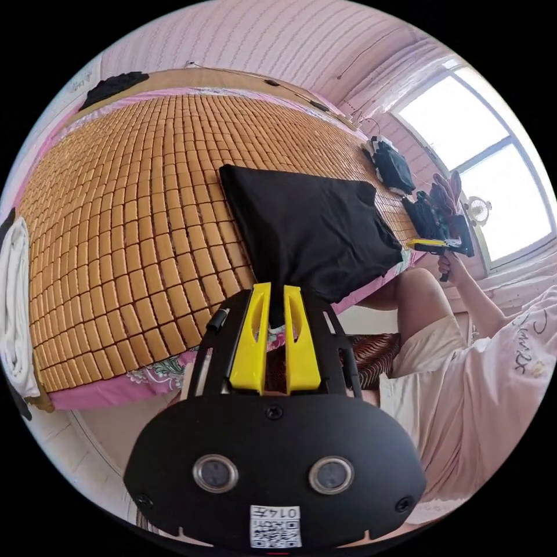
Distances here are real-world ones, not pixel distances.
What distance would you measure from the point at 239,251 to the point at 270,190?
0.13 meters

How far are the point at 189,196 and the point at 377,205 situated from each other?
52.8 centimetres

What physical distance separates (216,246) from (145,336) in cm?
13.9

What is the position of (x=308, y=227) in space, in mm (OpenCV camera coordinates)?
(50, -99, 272)

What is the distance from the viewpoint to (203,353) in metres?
0.07

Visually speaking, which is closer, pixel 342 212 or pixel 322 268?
pixel 322 268

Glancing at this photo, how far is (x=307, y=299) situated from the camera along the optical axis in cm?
10.5

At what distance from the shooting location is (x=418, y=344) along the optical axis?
27.8 cm

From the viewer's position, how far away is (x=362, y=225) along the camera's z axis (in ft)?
1.15

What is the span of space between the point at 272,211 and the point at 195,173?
14.6 cm

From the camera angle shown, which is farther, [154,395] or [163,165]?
[163,165]

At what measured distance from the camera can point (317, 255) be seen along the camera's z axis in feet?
0.86

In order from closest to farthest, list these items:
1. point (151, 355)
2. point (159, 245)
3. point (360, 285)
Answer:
1. point (151, 355)
2. point (159, 245)
3. point (360, 285)

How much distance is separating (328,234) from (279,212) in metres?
0.10

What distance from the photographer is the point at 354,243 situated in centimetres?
31.5

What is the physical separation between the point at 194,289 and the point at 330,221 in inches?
10.61

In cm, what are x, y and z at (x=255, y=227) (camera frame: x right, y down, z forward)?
(-3.6, -8.0, 22.0)

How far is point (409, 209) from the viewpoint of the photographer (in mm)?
581

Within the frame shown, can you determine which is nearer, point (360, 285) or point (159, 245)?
point (159, 245)

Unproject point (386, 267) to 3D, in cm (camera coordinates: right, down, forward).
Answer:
(26.4, -4.3, 35.4)

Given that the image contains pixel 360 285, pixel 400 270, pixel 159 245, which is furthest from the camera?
pixel 400 270

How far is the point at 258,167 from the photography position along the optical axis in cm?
26.8

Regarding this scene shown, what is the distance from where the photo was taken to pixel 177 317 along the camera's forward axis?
0.16 m
